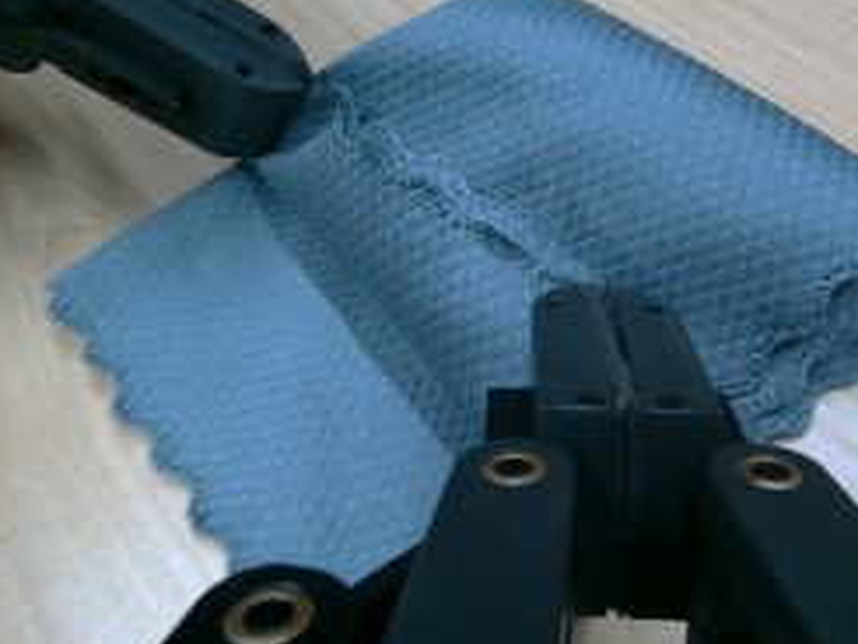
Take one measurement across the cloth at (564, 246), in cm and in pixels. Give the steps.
True span ≈ 11.3 cm
Edge pixels: (192, 503), (769, 106)
Span in pixels = sqrt((769 - 192)^2 + (503 - 106)^2) = 700 px
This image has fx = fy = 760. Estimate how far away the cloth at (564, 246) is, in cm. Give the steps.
Distance = focal length * true span / span in pixels = 760 * 11.3 / 700 = 12.3 cm
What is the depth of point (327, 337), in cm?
13.3
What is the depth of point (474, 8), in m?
0.15
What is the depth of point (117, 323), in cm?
14.5
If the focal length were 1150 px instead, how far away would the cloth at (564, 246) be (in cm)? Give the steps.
Distance = focal length * true span / span in pixels = 1150 * 11.3 / 700 = 18.6 cm
